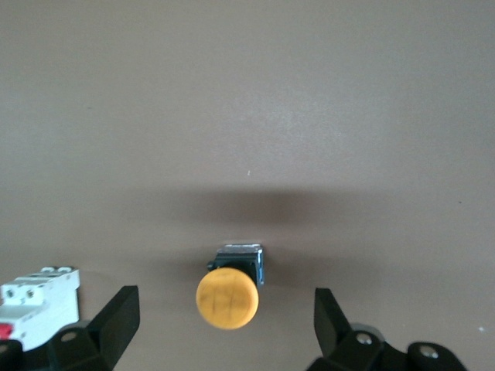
**Question:** will need to grip the yellow button located at (227, 299), how wide is it
I need it in millimetres.
**Answer:** 40 millimetres.

**Question:** what depth is the yellow button located at (227, 299) at
I need it in millimetres.
**Answer:** 185 millimetres.

